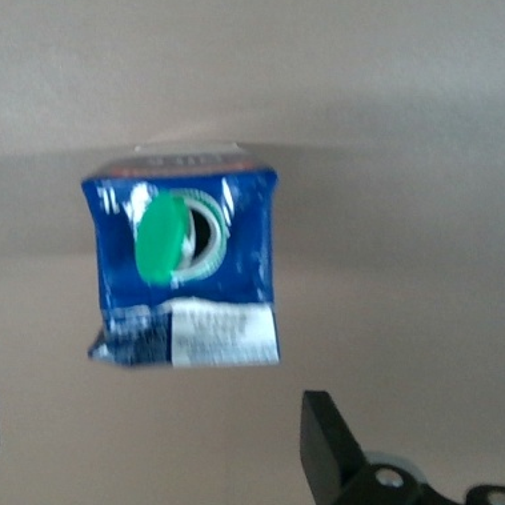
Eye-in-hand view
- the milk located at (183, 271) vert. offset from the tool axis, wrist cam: up by 43 millimetres
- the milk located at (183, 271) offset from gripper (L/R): right by 10 millimetres
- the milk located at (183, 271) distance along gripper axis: 25 millimetres
